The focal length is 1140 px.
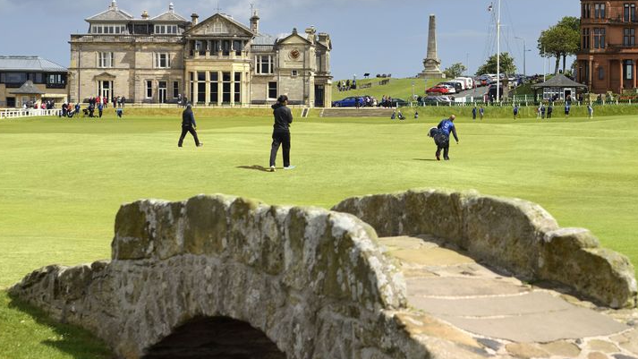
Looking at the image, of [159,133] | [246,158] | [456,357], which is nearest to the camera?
[456,357]

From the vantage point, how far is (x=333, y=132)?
232 ft

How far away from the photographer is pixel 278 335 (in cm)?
1377

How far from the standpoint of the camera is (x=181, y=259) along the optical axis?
1633 centimetres

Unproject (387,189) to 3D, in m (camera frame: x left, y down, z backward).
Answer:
(-2.12, 0.31, -35.53)

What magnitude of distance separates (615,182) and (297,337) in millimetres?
28576

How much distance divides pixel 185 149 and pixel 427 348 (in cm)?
3848

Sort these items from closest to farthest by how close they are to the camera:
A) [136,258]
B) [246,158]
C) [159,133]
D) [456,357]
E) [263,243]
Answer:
[456,357]
[263,243]
[136,258]
[246,158]
[159,133]

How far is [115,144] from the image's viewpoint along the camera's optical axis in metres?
52.6

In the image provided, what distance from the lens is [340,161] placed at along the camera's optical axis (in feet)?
140

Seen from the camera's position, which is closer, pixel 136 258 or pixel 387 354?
pixel 387 354

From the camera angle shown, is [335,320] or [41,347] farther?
[41,347]

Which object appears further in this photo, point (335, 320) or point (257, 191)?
point (257, 191)

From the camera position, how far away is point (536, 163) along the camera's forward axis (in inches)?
1867

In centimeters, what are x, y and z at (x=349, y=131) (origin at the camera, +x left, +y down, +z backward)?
(-188, -298, -7050)

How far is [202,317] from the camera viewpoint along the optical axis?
52.1 feet

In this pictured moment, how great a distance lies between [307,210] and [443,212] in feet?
12.1

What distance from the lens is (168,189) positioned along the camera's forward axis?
3661cm

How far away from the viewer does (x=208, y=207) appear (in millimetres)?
15653

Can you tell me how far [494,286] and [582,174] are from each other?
2990cm

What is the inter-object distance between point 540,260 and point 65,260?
10589mm

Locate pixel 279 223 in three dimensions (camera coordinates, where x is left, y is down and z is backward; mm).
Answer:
(466, 523, -13754)

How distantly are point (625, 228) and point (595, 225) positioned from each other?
0.83 m
